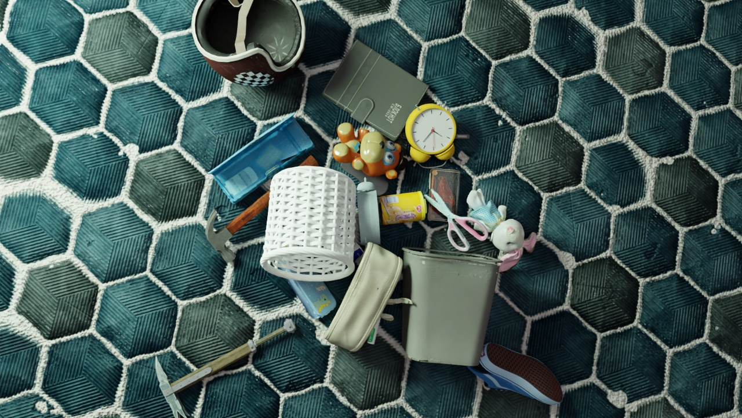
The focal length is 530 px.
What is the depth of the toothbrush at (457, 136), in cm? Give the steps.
Edge pixels: (403, 136), (470, 136)
True size across the view ≈ 15.8 cm
Size in the image = 470 - 403 = 67 px
Distance = focal length × true size / size in the image = 530 × 15.8 / 67 = 125.0 cm
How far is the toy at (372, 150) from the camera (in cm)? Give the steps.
Edge pixels: (335, 144), (401, 162)
True size across the view ≈ 15.6 cm
Size in the image = √((401 - 335)² + (162 - 144)²) = 68 px
Distance = focal length × true size / size in the image = 530 × 15.6 / 68 = 121.6 cm
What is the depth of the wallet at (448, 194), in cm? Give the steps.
Edge pixels: (445, 168), (442, 221)
True size across the view ≈ 12.4 cm
Size in the image = √((445 - 442)² + (221 - 168)²) = 53 px
Distance = focal length × true size / size in the image = 530 × 12.4 / 53 = 124.0 cm
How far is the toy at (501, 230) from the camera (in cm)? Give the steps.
Edge pixels: (473, 189), (515, 265)
True size across the view ≈ 19.7 cm
Size in the image = √((515 - 473)² + (265 - 189)²) = 87 px
Distance = focal length × true size / size in the image = 530 × 19.7 / 87 = 120.0 cm
